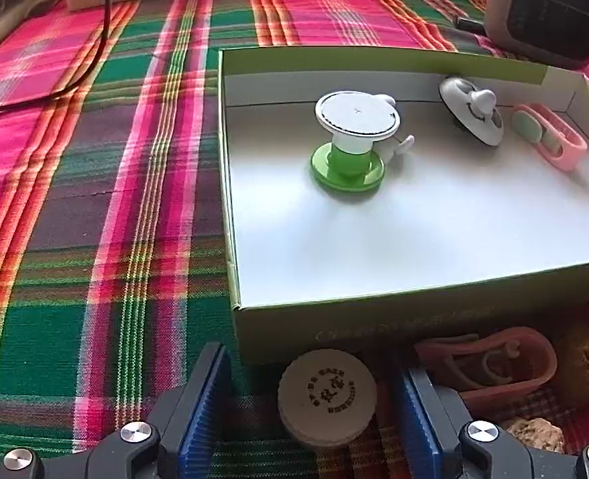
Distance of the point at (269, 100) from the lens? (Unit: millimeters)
Looks like 211 mm.
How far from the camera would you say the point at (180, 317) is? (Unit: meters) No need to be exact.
0.14 m, roughly.
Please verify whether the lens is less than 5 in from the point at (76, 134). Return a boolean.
False
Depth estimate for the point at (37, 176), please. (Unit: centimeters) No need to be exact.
18 cm.
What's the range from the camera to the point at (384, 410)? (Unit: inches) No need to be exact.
It's 5 in away.
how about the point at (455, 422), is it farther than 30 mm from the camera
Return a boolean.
True
